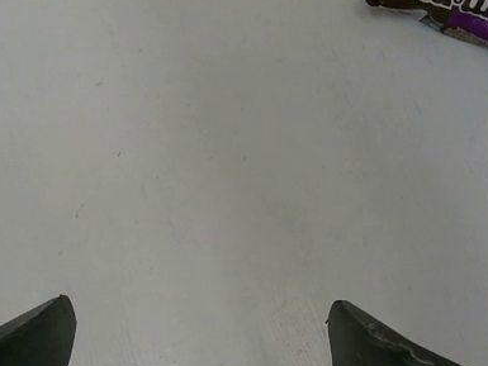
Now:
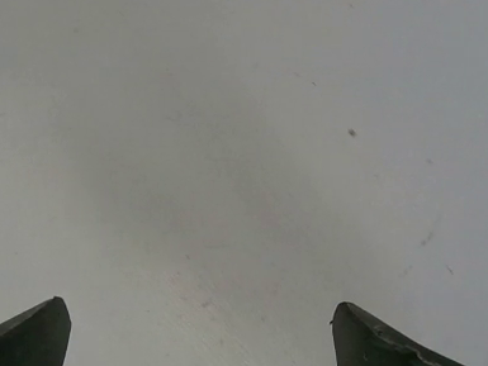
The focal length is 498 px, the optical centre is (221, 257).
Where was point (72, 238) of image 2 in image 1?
[210, 272]
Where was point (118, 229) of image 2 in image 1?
[259, 277]
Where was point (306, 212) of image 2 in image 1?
[479, 325]
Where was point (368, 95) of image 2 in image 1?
out of view
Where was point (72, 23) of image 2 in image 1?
[281, 52]
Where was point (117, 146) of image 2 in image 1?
[286, 189]
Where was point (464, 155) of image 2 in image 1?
out of view
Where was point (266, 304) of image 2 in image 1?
out of view
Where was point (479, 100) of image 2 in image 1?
out of view
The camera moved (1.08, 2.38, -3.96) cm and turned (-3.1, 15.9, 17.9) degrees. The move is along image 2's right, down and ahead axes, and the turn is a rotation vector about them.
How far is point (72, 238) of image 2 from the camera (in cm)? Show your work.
Match in image 1: (210, 272)
Lens distortion: small
With the camera's turn undone = (210, 272) rotated by (3.1, -15.9, -17.9) degrees = (71, 270)
Shift in y = 270 - 238 = 32 px
Pixels from centre = 270 - 257 = 13 px
Depth = (focal length * move down - pixels from centre * move ahead) / shift = (498 * 2.38 - 13 * (-3.96)) / 32 = (1185.24 - (-51.48)) / 32 = 1236.72 / 32 = 38.6 cm
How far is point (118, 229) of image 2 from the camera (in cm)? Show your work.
Match in image 1: (259, 277)
Lens distortion: small
With the camera's turn undone = (259, 277) rotated by (3.1, -15.9, -17.9) degrees = (122, 259)
Shift in y = 259 - 229 = 30 px
Pixels from centre = 259 - 257 = 2 px
Depth = (focal length * move down - pixels from centre * move ahead) / shift = (498 * 2.38 - 2 * (-3.96)) / 30 = (1185.24 - (-7.92)) / 30 = 1193.16 / 30 = 39.8 cm
